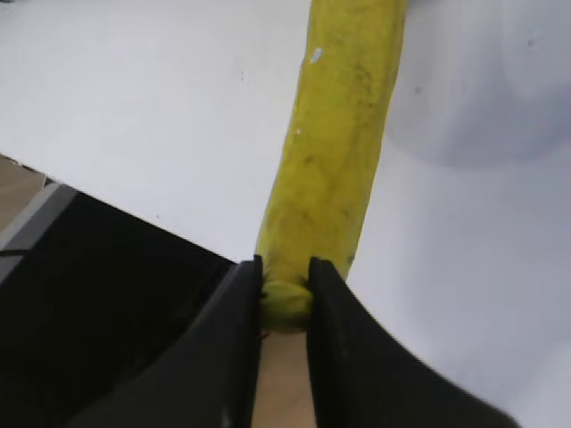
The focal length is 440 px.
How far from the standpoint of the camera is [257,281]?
10.3cm

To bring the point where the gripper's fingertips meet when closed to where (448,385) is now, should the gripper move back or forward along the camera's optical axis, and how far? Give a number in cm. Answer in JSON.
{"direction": "back", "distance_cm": 5.5}

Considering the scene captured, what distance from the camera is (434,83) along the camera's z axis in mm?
219

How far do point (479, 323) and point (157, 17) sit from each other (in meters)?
0.24

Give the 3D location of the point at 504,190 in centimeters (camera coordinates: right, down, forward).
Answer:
(11.4, -0.4, 23.2)

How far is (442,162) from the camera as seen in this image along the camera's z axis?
0.756 feet

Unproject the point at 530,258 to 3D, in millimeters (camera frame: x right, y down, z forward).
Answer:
(133, 33, 242)

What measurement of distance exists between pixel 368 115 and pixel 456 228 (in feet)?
0.42

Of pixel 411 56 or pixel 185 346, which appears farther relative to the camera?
pixel 411 56

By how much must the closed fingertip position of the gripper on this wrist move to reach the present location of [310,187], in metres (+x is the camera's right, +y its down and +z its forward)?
(0.008, -0.028, 0.004)

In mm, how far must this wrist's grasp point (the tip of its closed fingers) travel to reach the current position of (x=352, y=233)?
28

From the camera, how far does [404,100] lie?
223 mm

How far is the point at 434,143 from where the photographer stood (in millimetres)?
228

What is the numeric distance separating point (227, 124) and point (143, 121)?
0.05 meters

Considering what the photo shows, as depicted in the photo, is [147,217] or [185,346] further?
[147,217]

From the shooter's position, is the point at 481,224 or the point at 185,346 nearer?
the point at 185,346

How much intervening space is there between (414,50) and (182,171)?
13.7 cm

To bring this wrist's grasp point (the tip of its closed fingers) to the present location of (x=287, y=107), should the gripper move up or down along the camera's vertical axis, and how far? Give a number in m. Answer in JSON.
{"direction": "up", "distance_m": 0.073}

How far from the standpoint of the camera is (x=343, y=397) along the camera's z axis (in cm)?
6.6

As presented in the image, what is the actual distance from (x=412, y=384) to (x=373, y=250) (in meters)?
0.18

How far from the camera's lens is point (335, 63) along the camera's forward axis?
0.14m

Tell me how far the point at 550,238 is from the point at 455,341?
8.0 centimetres

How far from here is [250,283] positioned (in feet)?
0.33

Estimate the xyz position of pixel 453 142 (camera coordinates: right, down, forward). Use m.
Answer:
(0.086, -0.029, 0.227)

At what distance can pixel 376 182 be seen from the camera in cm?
23.6
